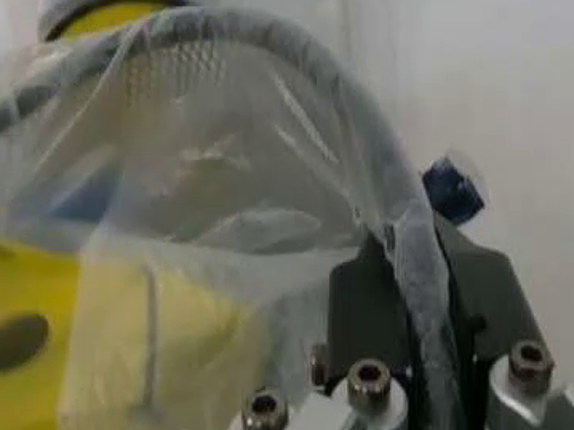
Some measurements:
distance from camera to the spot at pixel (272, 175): 6.4 in
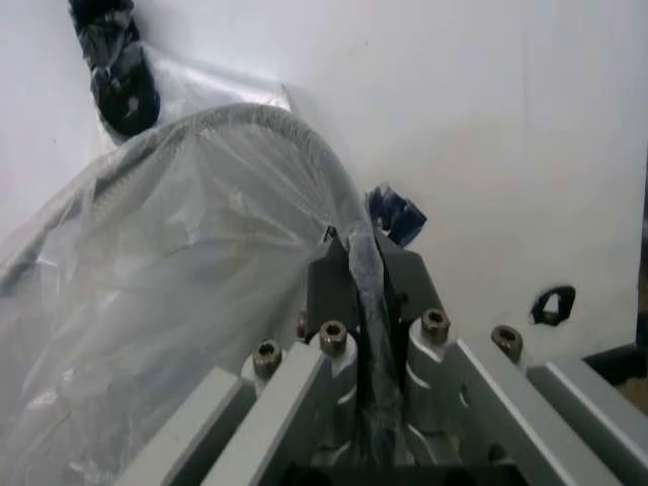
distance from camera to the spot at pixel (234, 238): 7.1 in
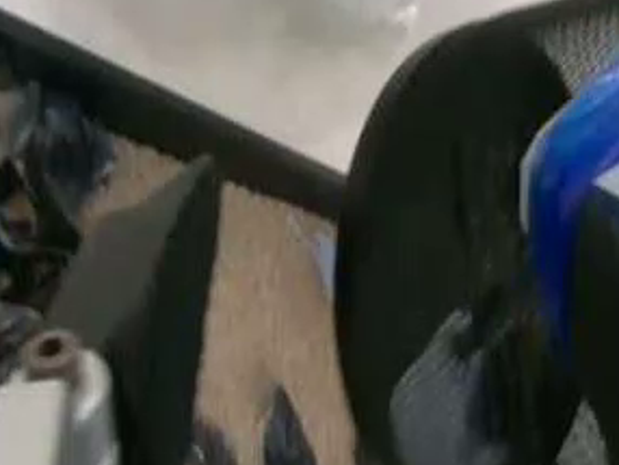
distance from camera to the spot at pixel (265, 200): 24.9 in
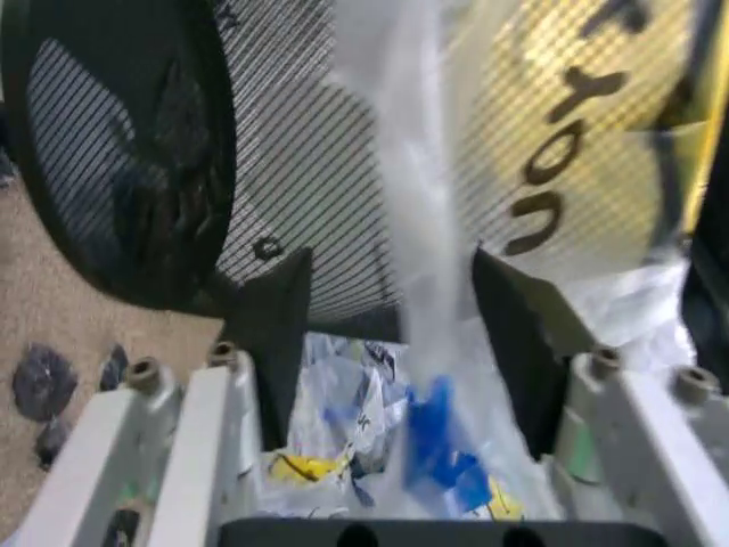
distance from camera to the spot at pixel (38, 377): 15.7 in
